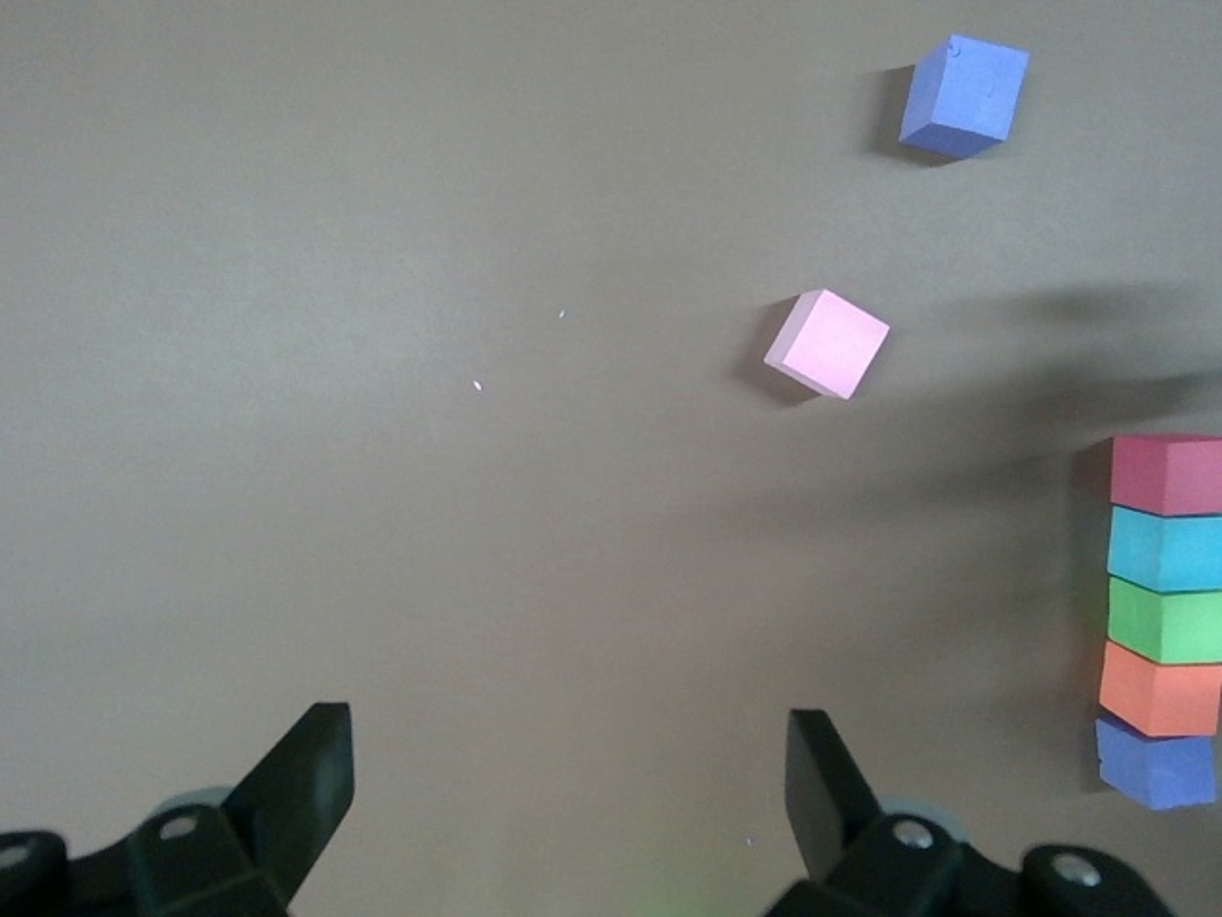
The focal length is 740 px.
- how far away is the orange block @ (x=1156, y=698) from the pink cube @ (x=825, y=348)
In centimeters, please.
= 41.3
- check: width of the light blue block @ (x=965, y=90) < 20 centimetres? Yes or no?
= yes
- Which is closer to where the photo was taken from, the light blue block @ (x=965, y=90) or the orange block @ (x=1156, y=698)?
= light blue block
